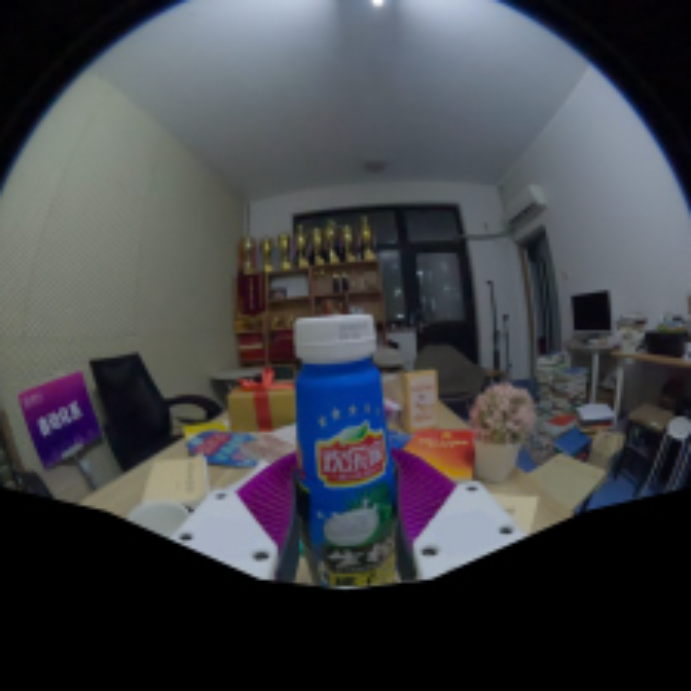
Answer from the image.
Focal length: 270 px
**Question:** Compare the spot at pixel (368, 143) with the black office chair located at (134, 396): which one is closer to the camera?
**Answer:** black office chair located at (134, 396)

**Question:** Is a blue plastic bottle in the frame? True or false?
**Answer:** true

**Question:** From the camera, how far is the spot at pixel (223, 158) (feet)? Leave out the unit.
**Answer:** 7.2

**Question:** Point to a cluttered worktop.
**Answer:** (186, 470)

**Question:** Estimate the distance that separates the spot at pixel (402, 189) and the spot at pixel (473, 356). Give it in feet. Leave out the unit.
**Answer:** 8.2

